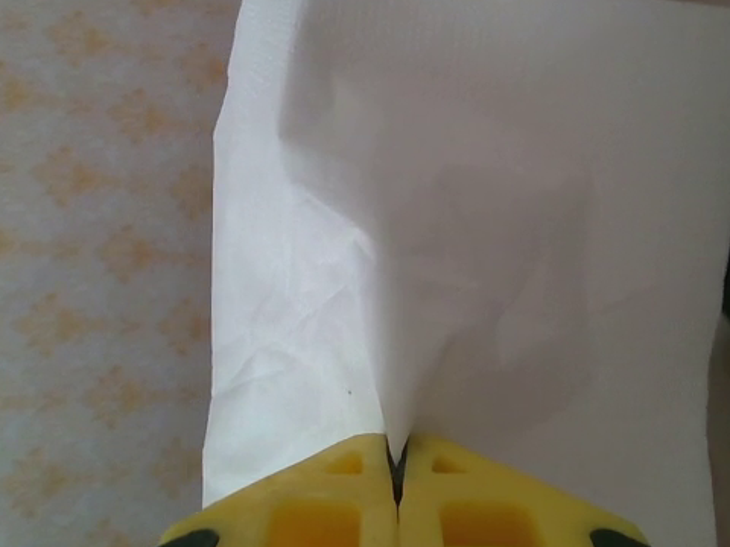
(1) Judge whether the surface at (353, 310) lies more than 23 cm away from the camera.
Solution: no
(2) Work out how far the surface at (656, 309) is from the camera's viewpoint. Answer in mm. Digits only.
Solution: 139
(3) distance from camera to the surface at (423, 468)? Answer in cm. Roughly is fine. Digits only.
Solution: 8
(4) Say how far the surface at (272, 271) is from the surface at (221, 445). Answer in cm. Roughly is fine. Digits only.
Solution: 5
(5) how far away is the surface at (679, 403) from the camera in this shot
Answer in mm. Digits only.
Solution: 142
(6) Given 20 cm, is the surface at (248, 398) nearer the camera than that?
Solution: yes
